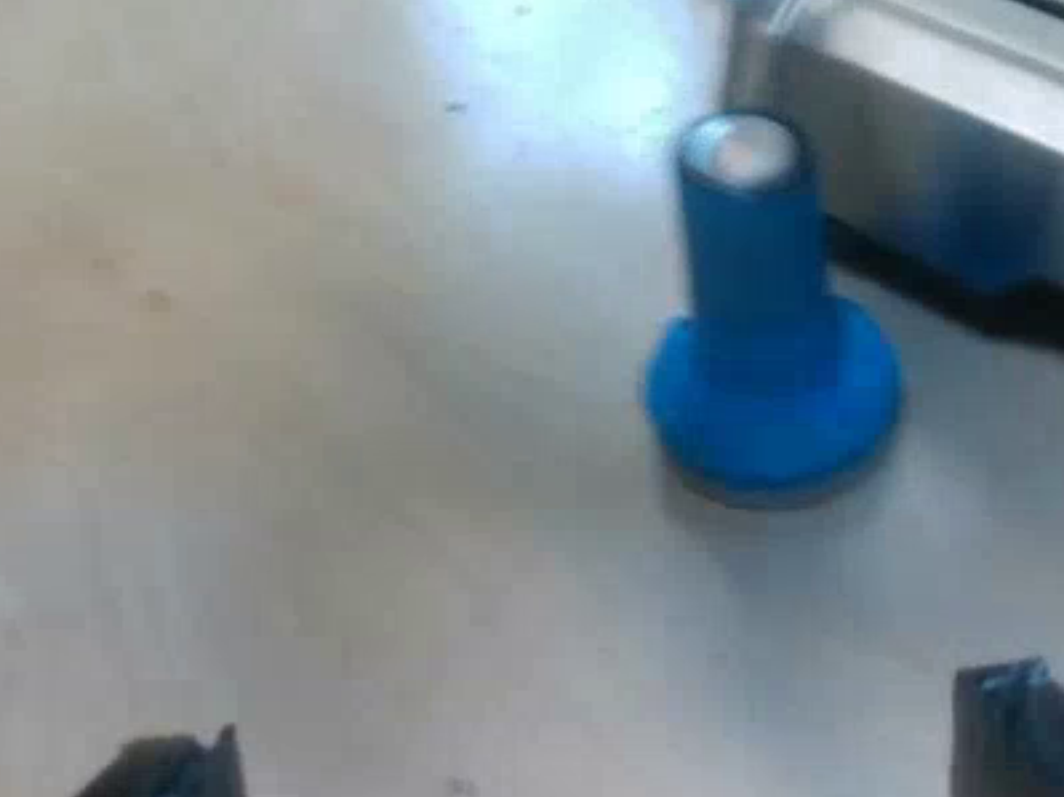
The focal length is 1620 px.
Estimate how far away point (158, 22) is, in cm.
46.1
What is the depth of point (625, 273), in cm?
36.7
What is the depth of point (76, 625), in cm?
32.7
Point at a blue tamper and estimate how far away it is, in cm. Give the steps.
Location: (769, 355)
Opposite edges: (773, 118), (773, 494)
Apparent span = 494 - 118 = 376 px
Physical span ≈ 7.1 cm
Depth = focal length * physical span / apparent span = 1620 * 7.1 / 376 = 30.6 cm
